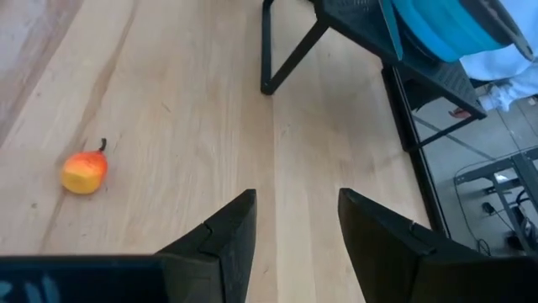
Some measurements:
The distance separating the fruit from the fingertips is 6.7in.
